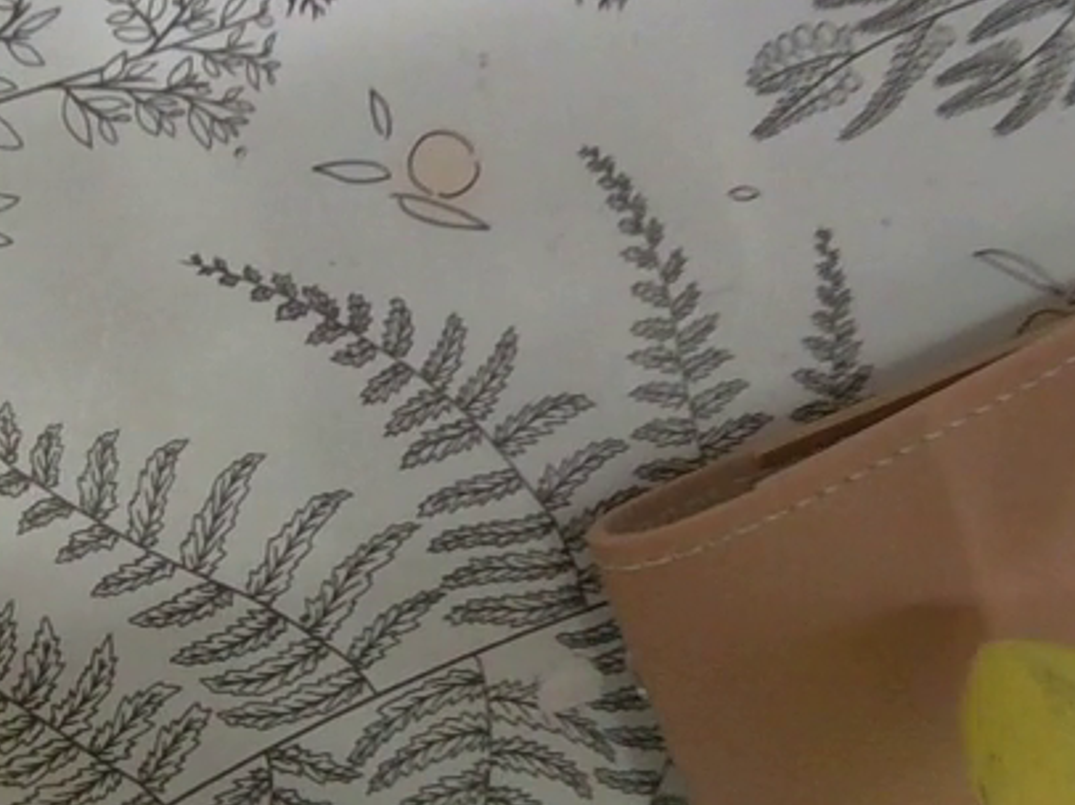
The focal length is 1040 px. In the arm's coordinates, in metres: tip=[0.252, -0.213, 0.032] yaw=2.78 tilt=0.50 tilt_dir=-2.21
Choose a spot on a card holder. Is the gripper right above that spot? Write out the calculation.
Card holder: pixel (877, 594)
Going straight down, the gripper lands at: (430, 651)
Gap right in the picture: about 0.043 m
Gap up in the picture: about 0.007 m
Picture right, in the arm's axes = (cos(yaw), sin(yaw)) = (cos(2.78), sin(2.78)) = (-0.935, 0.354)
Picture up, in the arm's axes = (-sin(yaw), cos(yaw)) = (-0.354, -0.935)
Move = gap right * picture right + gap up * picture up = 0.043 * (-0.935, 0.354) + 0.007 * (-0.354, -0.935) = (-0.043, 0.009) m
New position = tip + move = (0.252, -0.213) + (-0.043, 0.009) = (0.209, -0.204) m
Length of the move = sqrt((-0.043)^2 + 0.009^2) = 0.044 m
Lined up (within 0.02 m)? 0.044 >= 0.02, so no
